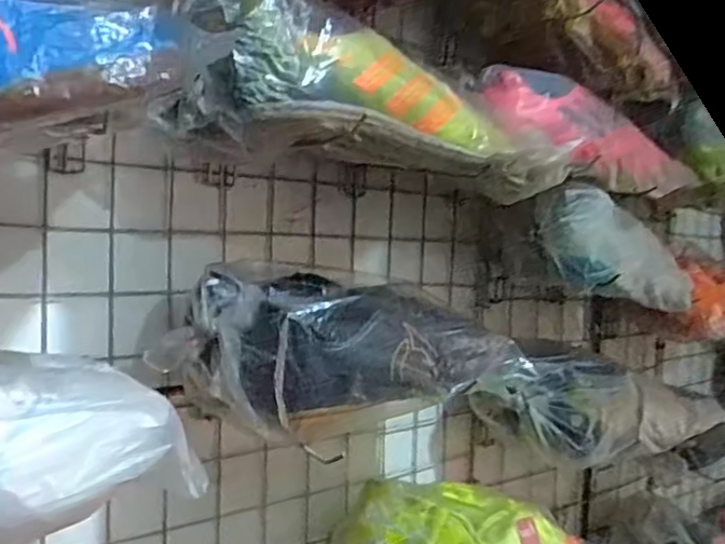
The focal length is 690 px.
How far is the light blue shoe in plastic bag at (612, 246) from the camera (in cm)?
74.1
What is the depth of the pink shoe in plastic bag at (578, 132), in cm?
68.8
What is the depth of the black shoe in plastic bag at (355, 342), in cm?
55.4
